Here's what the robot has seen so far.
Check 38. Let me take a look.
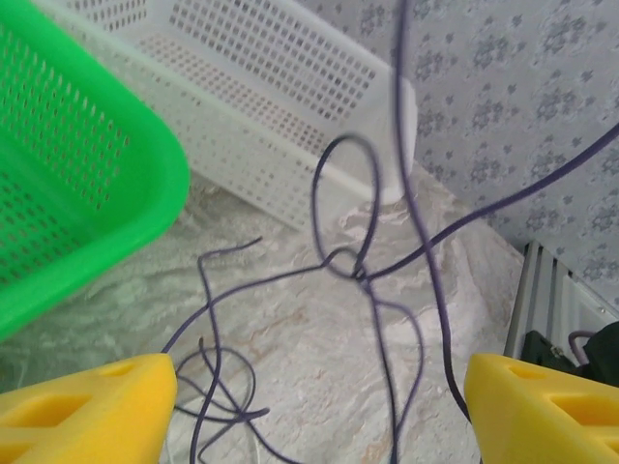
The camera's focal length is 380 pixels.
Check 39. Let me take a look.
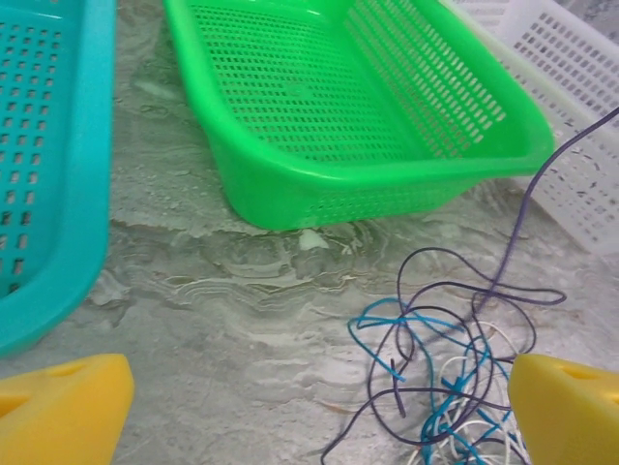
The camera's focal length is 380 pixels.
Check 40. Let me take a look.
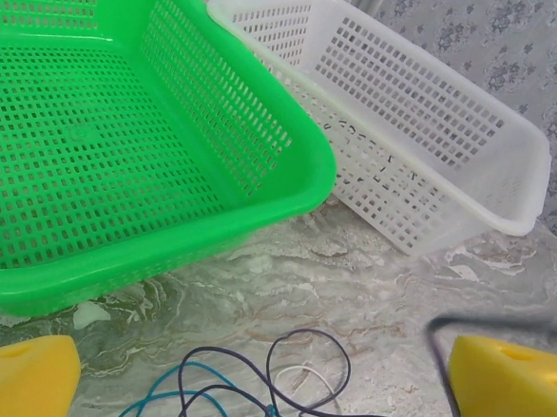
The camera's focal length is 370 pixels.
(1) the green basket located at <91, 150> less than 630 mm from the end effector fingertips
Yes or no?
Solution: yes
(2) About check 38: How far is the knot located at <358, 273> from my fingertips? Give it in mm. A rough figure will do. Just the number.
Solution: 282
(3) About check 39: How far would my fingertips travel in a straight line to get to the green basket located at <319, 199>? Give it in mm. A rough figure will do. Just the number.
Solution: 138
